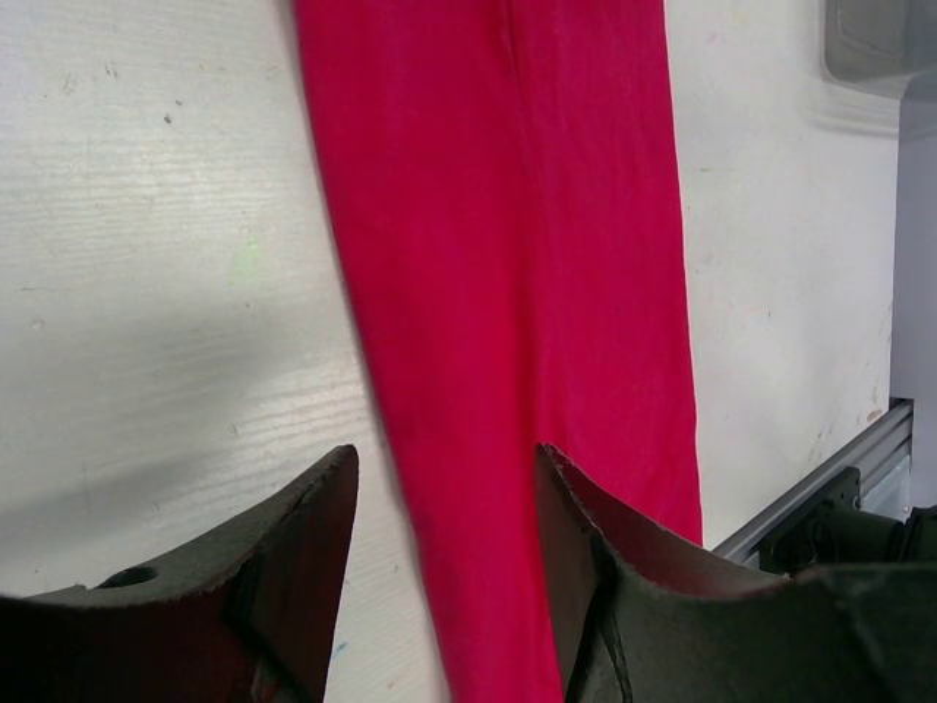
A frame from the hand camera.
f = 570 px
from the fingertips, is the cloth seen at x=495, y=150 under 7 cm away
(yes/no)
no

